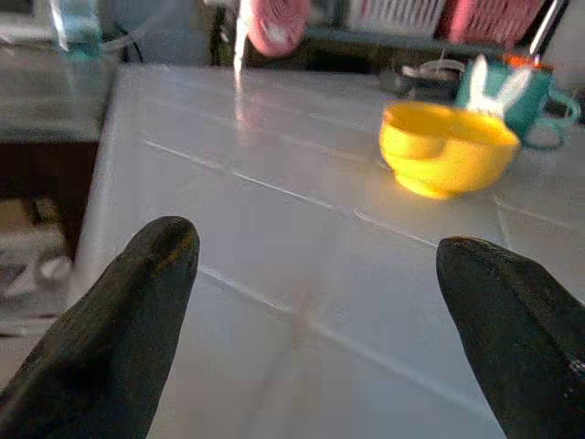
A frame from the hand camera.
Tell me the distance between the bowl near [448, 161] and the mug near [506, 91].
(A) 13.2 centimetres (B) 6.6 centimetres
A
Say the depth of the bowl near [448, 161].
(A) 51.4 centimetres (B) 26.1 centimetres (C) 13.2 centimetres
B
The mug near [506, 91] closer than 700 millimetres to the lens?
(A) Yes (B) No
A
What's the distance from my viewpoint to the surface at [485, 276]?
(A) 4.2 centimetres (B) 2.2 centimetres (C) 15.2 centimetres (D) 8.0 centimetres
D
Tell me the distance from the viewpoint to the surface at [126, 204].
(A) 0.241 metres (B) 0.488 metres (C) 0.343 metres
A
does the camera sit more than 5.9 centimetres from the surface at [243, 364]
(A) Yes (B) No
A
